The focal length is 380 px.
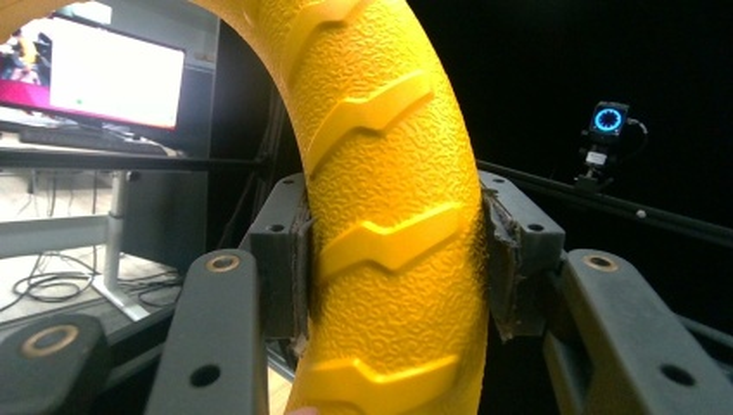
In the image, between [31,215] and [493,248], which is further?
[31,215]

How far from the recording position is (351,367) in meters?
0.077

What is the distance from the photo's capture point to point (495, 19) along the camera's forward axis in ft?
3.637

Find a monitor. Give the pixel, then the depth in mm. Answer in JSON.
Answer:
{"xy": [102, 78], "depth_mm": 1506}

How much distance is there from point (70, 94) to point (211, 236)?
773 mm

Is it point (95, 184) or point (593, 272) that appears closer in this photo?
point (593, 272)

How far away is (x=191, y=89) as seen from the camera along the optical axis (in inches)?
68.40

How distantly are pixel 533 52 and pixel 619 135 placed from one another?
33.2cm

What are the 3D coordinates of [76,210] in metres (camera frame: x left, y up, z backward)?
(1.357, -0.010, -1.742)

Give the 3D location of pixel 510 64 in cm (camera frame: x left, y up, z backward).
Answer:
(-42.4, 42.1, -109.8)

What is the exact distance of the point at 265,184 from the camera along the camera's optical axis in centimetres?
148.3

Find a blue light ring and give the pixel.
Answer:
(609, 121)

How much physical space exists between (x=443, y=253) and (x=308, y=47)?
0.055m

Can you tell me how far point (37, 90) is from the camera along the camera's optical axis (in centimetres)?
138.2

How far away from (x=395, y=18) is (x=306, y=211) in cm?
4.9

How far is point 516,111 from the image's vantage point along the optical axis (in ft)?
3.619

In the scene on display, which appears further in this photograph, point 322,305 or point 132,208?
point 132,208

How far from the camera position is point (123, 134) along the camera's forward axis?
5.279ft

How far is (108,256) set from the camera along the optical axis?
5.699 feet
